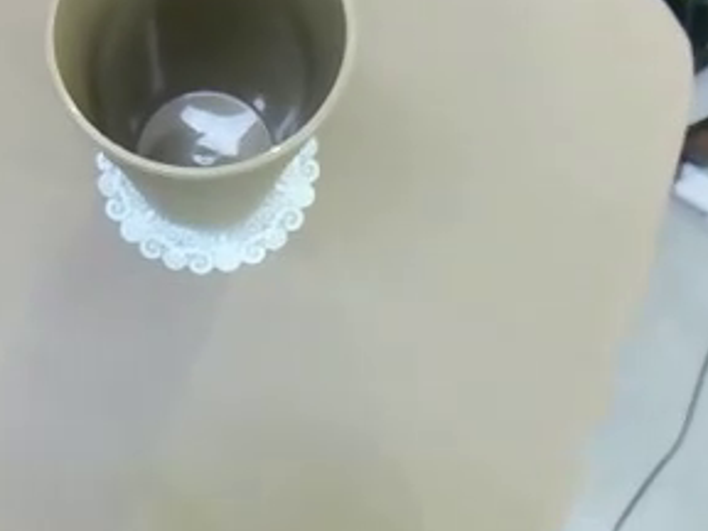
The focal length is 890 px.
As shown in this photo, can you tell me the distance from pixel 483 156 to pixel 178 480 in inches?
8.09

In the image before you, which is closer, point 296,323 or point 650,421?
point 296,323

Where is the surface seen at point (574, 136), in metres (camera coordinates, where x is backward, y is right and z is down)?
(-0.427, 0.107, -0.065)

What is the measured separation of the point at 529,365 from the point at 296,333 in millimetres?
110

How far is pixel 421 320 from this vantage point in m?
0.406

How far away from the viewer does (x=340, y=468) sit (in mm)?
393

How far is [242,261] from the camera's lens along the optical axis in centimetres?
39.6

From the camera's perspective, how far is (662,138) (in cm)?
43.3

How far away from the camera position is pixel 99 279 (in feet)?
1.268

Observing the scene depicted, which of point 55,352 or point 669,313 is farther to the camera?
point 669,313

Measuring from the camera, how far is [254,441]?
38.9 centimetres

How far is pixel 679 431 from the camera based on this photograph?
1.312 metres

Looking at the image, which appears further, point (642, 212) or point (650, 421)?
point (650, 421)

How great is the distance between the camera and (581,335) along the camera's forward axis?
416 millimetres

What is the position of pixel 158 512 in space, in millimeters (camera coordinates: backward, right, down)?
(-379, -87, 109)

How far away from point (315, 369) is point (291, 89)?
126mm

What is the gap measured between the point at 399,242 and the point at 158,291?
0.111m

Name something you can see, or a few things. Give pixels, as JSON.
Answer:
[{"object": "thin cable", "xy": [687, 424]}]
